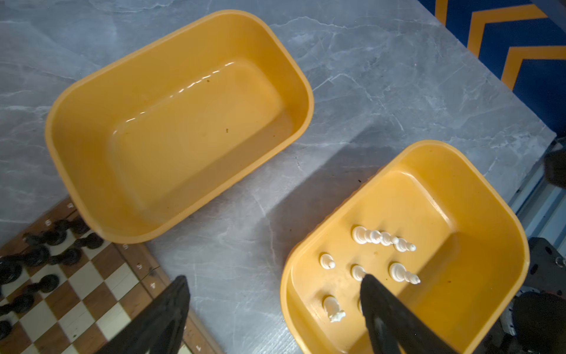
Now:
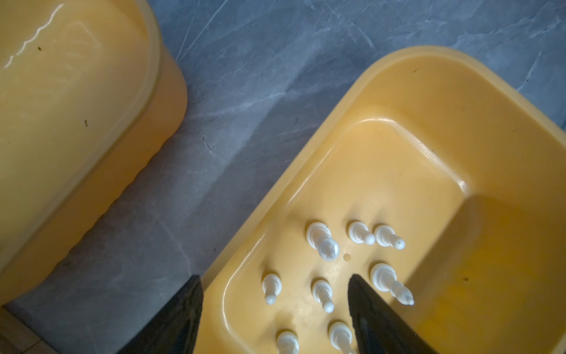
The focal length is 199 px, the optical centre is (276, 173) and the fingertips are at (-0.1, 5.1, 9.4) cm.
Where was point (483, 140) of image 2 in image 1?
[463, 196]
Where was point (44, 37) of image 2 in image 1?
[213, 76]
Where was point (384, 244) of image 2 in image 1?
[401, 249]
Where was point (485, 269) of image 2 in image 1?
[461, 275]
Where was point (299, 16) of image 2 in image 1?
[363, 103]
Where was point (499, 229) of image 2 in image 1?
[470, 253]
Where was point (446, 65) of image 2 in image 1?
[447, 153]
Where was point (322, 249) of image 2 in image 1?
[361, 245]
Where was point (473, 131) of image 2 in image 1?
[458, 191]
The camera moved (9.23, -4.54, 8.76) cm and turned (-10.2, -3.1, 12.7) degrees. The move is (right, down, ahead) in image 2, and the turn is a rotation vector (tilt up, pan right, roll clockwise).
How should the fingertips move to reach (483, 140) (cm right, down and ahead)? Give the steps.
In image 1: (463, 196)
Lens distortion: small, but non-square pixels can throw off triangulation
Depth by eye ≈ 13.1 cm
Right of the camera ≈ 13.7 cm
Down from the camera ≈ -2.0 cm
From the fingertips = (right, down, depth) − fingertips = (13.7, -2.0, 13.1) − (-0.1, 5.1, 9.4) = (13.8, -7.1, 3.7) cm
Is that point where the fingertips would close? no
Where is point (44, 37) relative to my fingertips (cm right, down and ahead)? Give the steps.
In image 1: (213, 76)
Lens distortion: small
Without the rotation = (213, 76) rotated by (10.2, 3.1, -12.7) degrees = (193, 48)
Disparity in x = 193 − 44 = 149 px
Pixels from centre = 193 − 276 = -83 px
Depth = (focal length × move right − pixels from centre × move ahead) ÷ disparity = (199 × 9.23 − (-83) × 8.76) ÷ 149 = (1836.77 − (-727.08)) ÷ 149 = 2563.85 ÷ 149 = 17.2 cm
Right of the camera ≈ -20.1 cm
Down from the camera ≈ -11.0 cm
From the fingertips = (right, down, depth) − fingertips = (-20.1, -11.0, 17.2) − (-0.1, 5.1, 9.4) = (-20.0, -16.1, 7.8) cm
Is that point where the fingertips would close? no
